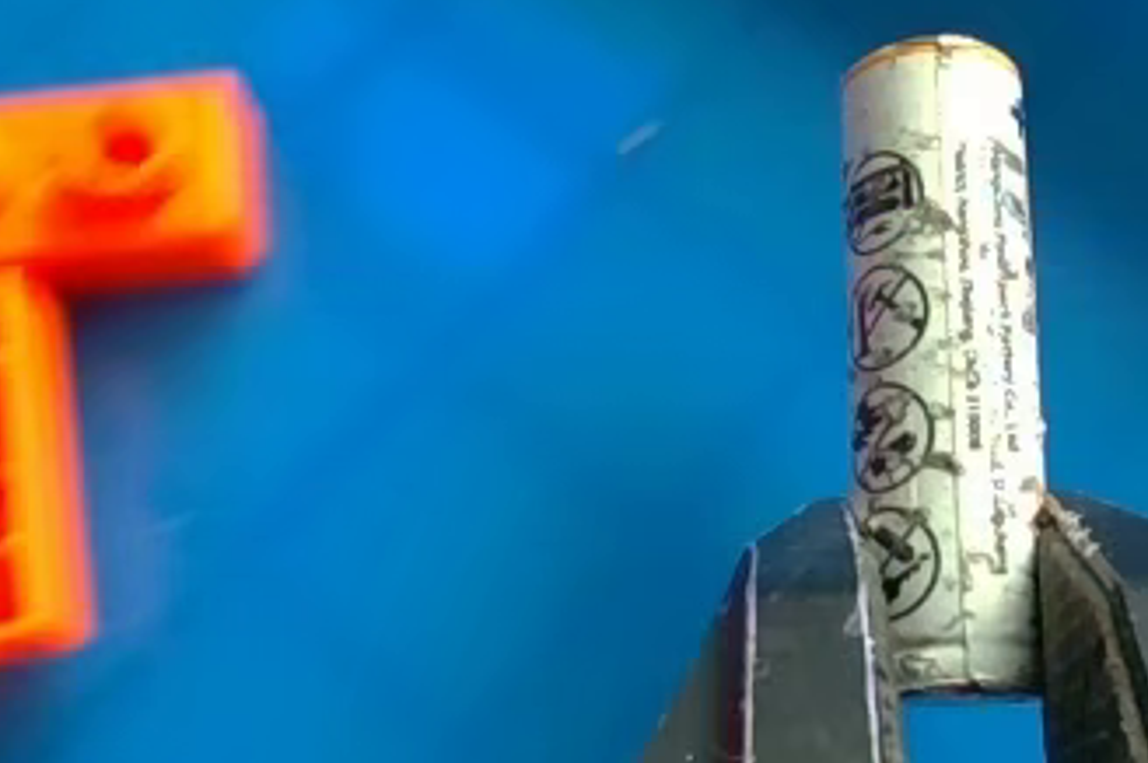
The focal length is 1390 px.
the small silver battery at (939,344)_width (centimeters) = 1.4
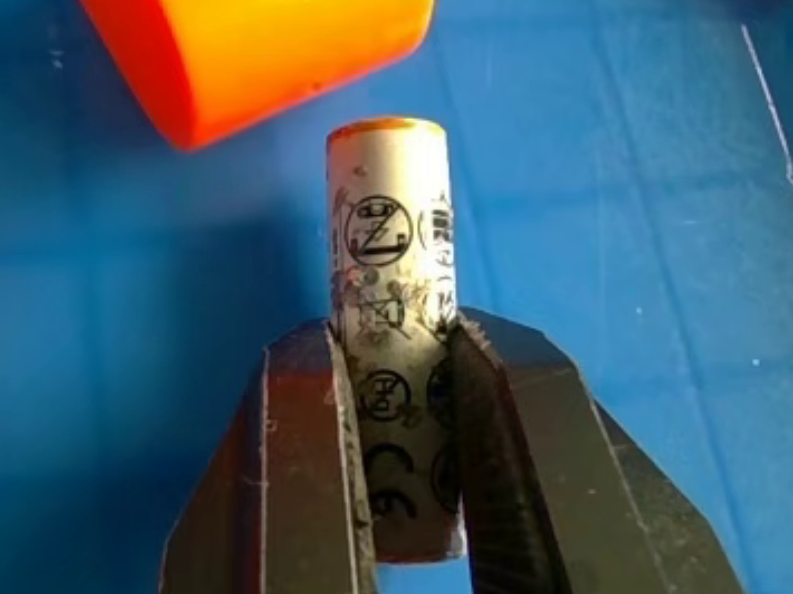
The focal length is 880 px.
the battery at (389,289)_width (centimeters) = 1.1
